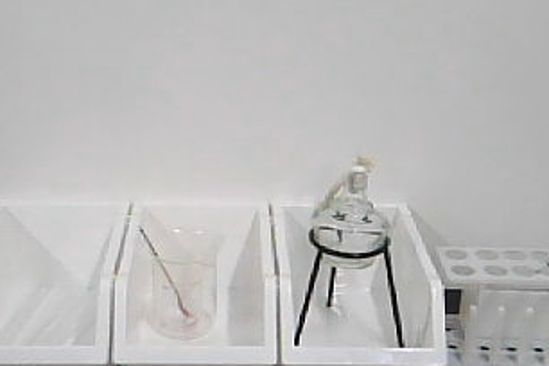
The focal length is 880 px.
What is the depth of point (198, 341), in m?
0.952
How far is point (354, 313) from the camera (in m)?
0.996
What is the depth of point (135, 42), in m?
0.936
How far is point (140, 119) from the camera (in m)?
0.966
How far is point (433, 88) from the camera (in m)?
0.947
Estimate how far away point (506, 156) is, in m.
0.983
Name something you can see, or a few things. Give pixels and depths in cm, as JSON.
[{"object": "glass beaker in bin", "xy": [183, 255], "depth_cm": 101.5}, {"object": "stirring rod in beaker", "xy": [176, 291], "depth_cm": 98.8}, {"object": "round glass flask", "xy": [352, 230], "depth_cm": 90.6}, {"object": "white test tube rack", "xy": [535, 313], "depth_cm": 92.5}]
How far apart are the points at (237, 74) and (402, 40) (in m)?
0.177
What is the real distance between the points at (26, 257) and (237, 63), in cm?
33.1
